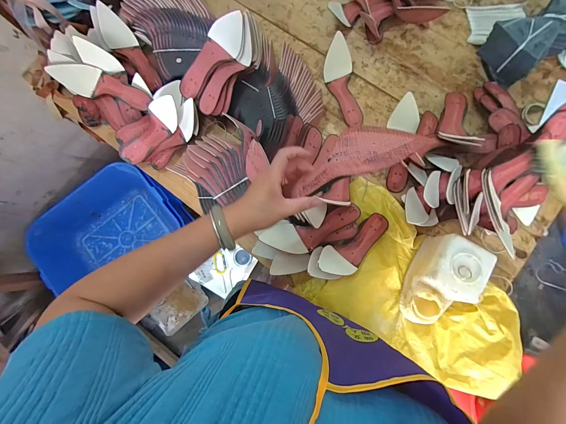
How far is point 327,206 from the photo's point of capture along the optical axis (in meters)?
0.63

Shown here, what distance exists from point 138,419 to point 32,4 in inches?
36.75

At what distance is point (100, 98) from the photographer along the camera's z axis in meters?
0.72

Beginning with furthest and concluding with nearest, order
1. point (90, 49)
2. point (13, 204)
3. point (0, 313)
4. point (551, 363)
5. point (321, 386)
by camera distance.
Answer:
point (0, 313)
point (13, 204)
point (90, 49)
point (551, 363)
point (321, 386)

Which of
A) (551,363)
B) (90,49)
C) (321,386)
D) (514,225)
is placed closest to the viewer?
(321,386)

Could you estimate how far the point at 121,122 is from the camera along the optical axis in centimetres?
72.9

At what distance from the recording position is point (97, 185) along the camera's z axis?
1.19 m

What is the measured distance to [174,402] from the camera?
0.571 ft

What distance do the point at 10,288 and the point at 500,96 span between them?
189.8 cm

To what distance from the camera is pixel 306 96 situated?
674 millimetres

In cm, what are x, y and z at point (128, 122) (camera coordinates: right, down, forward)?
(-43.7, -25.3, 73.2)

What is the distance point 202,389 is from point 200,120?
71.4 centimetres

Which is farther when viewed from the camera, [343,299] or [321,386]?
[343,299]

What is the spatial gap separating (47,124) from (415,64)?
1.32 metres

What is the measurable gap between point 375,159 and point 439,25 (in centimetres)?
74.5

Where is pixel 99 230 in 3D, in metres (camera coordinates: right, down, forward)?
(-0.921, 0.092, 1.303)

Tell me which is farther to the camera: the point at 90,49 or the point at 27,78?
the point at 27,78

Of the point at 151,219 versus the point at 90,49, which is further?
the point at 151,219

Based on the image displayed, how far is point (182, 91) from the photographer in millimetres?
678

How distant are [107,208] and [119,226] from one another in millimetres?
105

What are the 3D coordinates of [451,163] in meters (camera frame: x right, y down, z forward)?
(0.433, -0.124, 0.666)

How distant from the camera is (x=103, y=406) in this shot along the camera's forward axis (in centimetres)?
16.8

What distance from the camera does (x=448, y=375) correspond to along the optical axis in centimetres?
60.6
